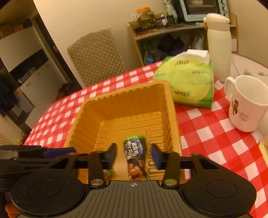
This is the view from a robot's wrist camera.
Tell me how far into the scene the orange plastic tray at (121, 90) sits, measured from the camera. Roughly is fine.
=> Its depth is about 28 cm.
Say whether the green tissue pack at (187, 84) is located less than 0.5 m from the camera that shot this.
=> yes
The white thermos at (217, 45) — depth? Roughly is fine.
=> 22 cm or so.
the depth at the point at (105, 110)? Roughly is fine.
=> About 31 cm.
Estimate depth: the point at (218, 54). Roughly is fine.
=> I'd say 23 cm.
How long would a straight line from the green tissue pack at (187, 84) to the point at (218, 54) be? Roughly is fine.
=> My estimate is 14 cm.
